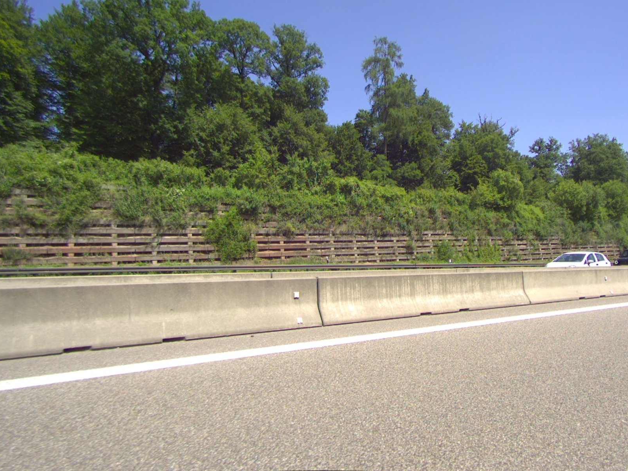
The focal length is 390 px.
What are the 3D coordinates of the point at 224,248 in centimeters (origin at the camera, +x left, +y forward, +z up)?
(660, 2879, -90)

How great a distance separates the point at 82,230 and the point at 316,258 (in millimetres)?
15928

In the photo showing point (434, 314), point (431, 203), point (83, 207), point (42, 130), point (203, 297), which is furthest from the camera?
point (42, 130)

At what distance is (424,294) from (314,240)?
82.5 feet

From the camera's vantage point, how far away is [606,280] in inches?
468

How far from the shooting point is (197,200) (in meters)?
29.1

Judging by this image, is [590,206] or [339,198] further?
[590,206]

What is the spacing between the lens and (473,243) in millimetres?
42808

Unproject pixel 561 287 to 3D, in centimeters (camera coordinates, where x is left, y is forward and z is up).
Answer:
(-691, 1055, -140)

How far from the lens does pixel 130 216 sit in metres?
26.4

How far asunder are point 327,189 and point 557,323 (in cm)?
2963

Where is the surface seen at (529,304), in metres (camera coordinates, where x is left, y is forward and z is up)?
(-5.05, 8.89, -1.55)

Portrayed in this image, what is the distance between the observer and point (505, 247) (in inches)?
1782

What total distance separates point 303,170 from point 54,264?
65.4 ft

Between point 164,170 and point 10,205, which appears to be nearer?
point 10,205

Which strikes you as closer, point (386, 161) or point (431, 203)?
point (431, 203)

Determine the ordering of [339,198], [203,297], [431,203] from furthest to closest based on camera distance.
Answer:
[431,203] > [339,198] > [203,297]

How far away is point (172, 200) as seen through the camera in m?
28.1

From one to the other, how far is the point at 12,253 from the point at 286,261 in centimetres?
1612

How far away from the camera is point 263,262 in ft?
86.0

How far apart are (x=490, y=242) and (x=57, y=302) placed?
45865 millimetres

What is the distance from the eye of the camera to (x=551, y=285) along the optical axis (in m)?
10.4

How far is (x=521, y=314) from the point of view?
7731 millimetres
